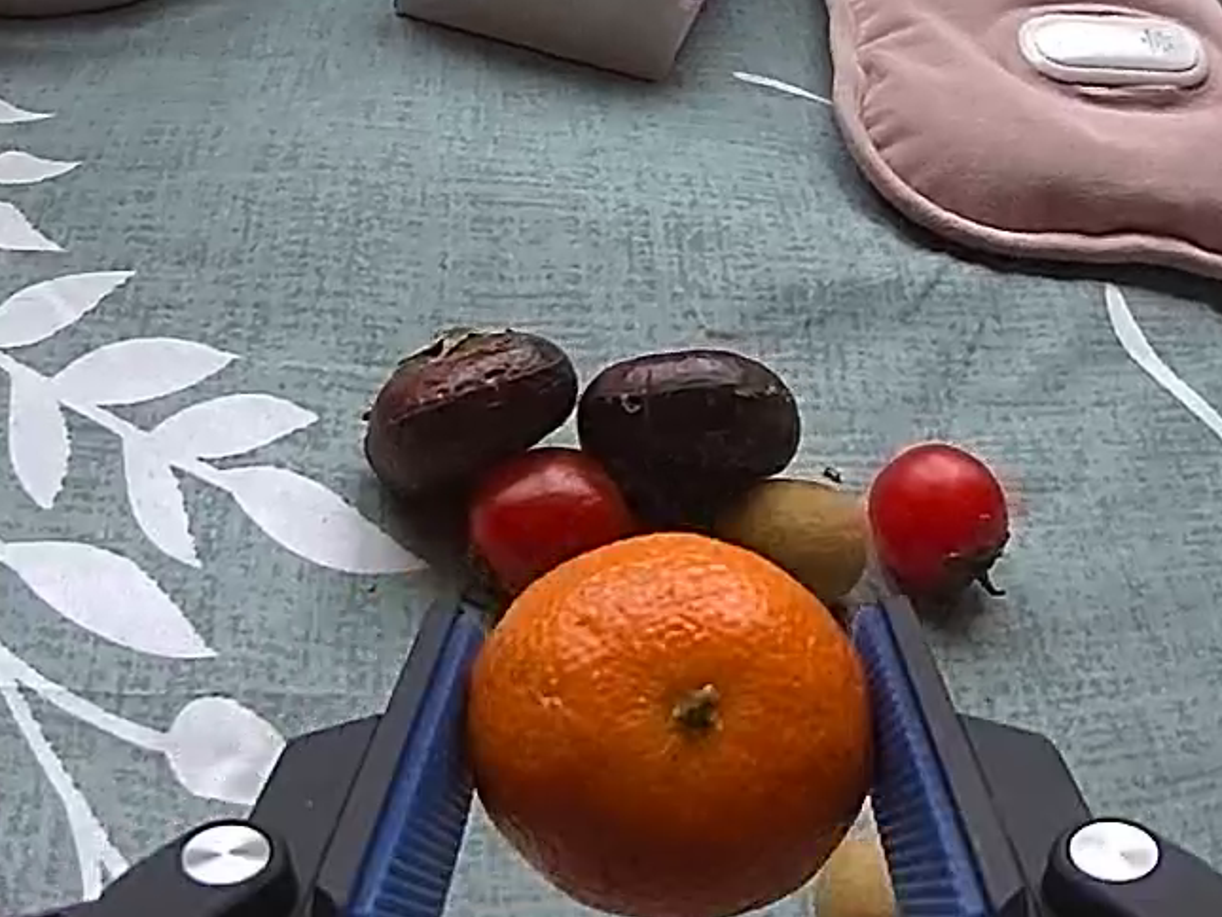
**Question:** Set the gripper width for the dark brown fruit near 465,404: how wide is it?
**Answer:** about 25 millimetres

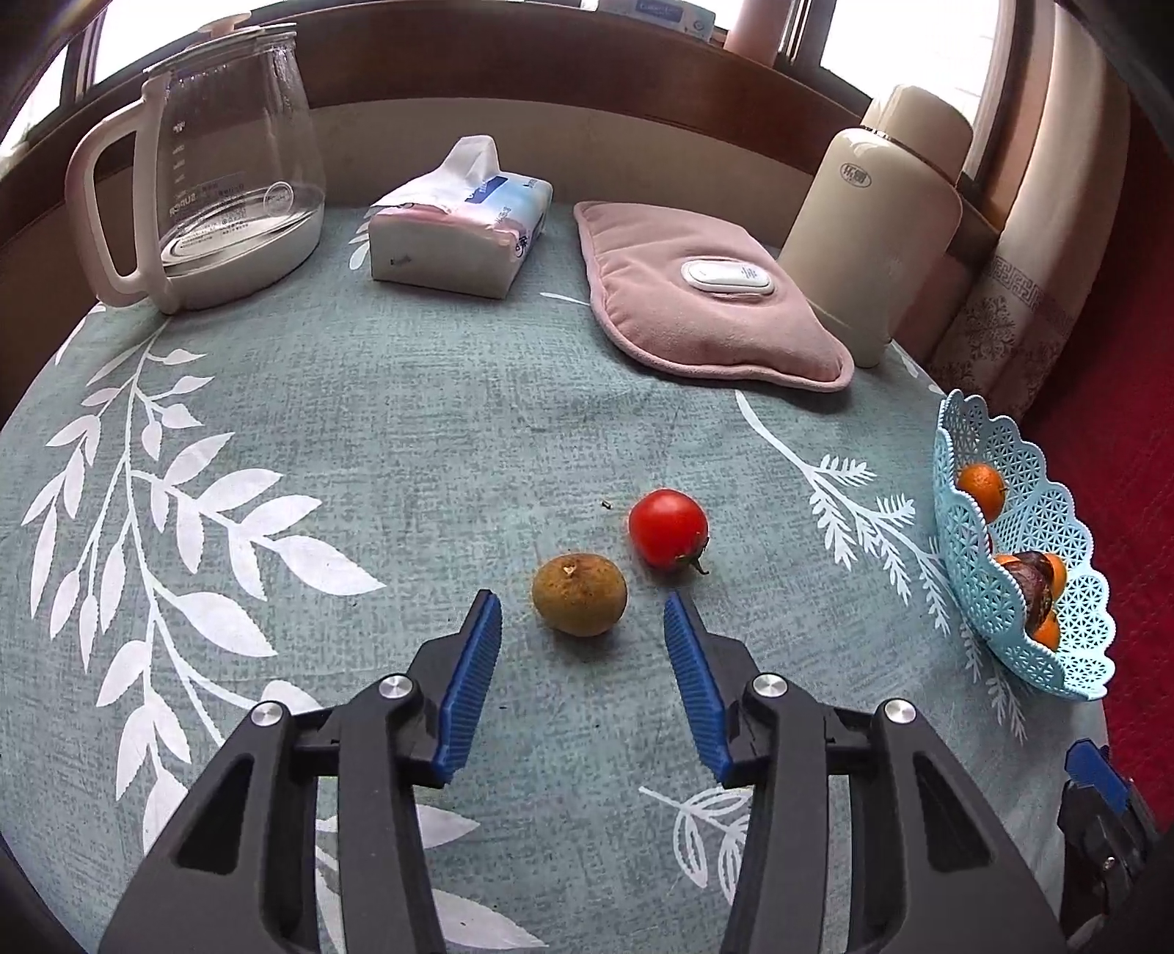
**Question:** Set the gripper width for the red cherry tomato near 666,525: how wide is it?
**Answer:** about 27 millimetres

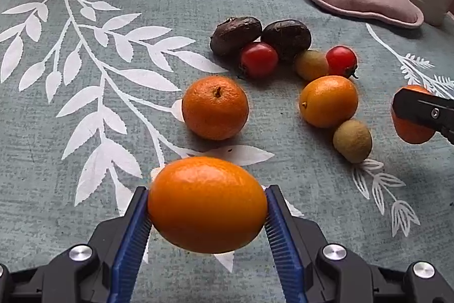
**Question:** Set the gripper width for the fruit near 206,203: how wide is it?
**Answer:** about 42 millimetres

